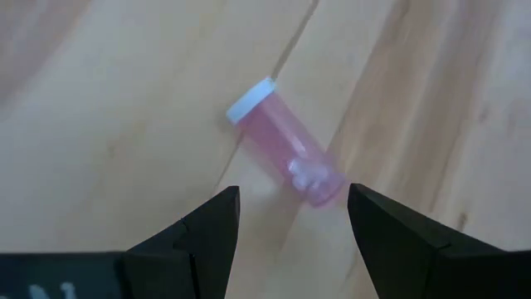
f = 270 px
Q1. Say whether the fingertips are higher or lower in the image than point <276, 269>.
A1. higher

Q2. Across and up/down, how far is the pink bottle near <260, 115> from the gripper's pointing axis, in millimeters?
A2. left by 15, up by 25

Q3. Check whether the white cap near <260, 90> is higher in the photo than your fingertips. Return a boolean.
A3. true

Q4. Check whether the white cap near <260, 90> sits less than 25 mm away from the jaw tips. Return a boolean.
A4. false

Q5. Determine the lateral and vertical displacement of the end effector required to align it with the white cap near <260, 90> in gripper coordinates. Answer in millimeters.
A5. left by 15, up by 37

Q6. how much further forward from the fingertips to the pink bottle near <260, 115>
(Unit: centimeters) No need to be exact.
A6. 4

